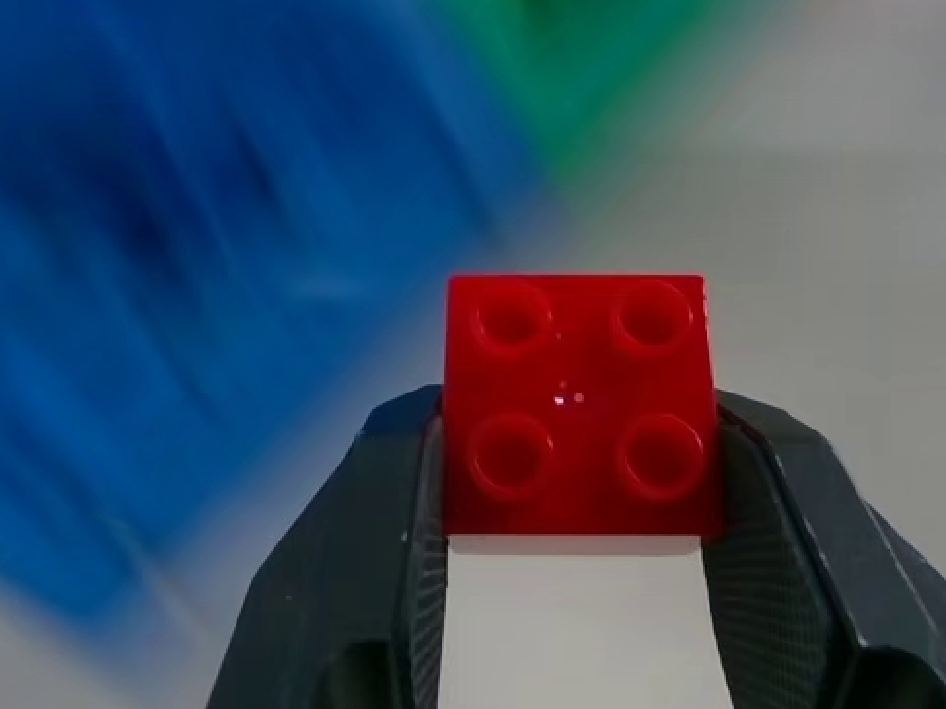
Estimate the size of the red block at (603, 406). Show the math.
Actual span ~ 3.2 cm
Endpoints: (442, 406), (715, 406)
Apparent span = 715 - 442 = 273 px
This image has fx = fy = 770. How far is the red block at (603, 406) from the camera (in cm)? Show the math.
Distance from the camera = focal length * actual span / apparent span = 770 * 3.2 / 273 = 9.0 cm
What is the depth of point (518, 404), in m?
0.09
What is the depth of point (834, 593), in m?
0.06
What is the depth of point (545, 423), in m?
0.09
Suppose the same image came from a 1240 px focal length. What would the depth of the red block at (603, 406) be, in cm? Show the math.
Distance from the camera = focal length * actual span / apparent span = 1240 * 3.2 / 273 = 14.5 cm
